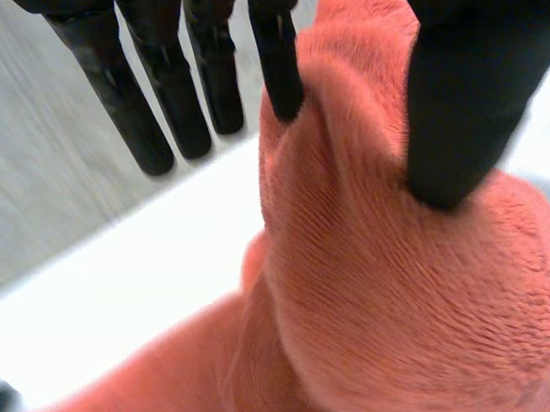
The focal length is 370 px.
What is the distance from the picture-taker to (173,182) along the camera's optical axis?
0.728m

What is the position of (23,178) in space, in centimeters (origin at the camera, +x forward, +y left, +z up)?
(57.1, 39.4, 4.4)

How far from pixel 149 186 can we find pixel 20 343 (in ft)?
1.151

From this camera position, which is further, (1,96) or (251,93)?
(251,93)

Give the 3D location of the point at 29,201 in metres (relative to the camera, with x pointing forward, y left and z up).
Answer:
(0.581, 0.390, 0.007)

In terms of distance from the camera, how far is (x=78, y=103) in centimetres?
60.4

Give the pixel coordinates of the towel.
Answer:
[395,303]

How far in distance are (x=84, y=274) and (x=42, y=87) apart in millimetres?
301

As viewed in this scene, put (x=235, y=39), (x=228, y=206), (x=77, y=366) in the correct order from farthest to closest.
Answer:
(x=235, y=39), (x=228, y=206), (x=77, y=366)

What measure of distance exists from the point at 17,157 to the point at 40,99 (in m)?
0.098

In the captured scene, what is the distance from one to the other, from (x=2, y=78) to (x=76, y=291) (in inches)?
13.24

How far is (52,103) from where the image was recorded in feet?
1.902

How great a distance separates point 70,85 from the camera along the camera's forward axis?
0.592 m

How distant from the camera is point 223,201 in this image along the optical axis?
556mm

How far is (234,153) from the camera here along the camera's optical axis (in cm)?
76.0

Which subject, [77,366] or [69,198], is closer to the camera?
[77,366]

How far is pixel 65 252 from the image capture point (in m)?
0.622

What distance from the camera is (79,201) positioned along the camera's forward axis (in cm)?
62.7
